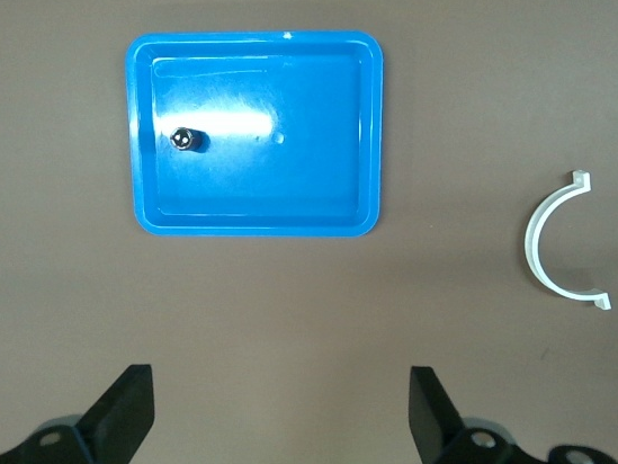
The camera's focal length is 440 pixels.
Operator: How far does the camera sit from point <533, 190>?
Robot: 60.0 cm
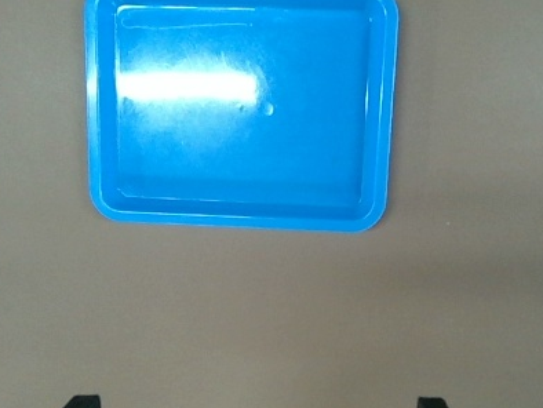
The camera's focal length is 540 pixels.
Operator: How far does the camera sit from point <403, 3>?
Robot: 58.1 cm
